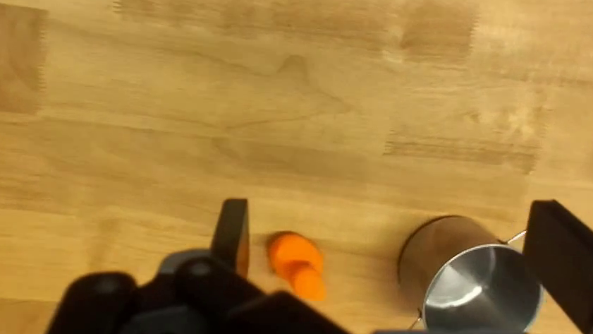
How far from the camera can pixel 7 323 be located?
425mm

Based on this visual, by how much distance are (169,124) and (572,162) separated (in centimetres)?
33.7

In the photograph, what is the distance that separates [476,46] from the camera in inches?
16.01

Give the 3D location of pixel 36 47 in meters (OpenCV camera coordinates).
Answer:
(-0.188, -0.086, 0.371)

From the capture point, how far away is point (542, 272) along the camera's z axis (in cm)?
15.2

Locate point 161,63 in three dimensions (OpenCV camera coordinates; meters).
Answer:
(-0.100, -0.077, 0.383)

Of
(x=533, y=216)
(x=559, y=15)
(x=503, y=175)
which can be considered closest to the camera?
(x=533, y=216)

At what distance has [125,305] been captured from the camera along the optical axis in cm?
10.1

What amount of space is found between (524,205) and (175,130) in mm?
301

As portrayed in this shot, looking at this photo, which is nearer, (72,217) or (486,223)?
(72,217)

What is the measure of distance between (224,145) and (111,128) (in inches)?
3.41

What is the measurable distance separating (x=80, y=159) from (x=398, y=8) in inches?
10.59

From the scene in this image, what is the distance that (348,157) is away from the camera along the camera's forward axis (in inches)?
16.53

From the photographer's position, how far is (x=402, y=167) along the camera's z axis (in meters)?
0.428

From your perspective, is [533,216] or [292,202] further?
[292,202]

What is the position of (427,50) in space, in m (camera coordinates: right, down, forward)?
(0.102, -0.091, 0.403)

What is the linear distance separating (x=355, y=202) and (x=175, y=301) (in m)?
0.329

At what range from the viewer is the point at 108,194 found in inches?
15.97

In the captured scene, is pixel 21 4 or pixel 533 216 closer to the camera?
pixel 533 216

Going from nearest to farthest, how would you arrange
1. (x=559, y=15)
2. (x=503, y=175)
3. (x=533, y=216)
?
1. (x=533, y=216)
2. (x=559, y=15)
3. (x=503, y=175)

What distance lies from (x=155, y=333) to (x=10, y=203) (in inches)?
13.60

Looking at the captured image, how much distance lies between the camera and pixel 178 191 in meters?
0.411

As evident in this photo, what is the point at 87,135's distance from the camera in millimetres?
391
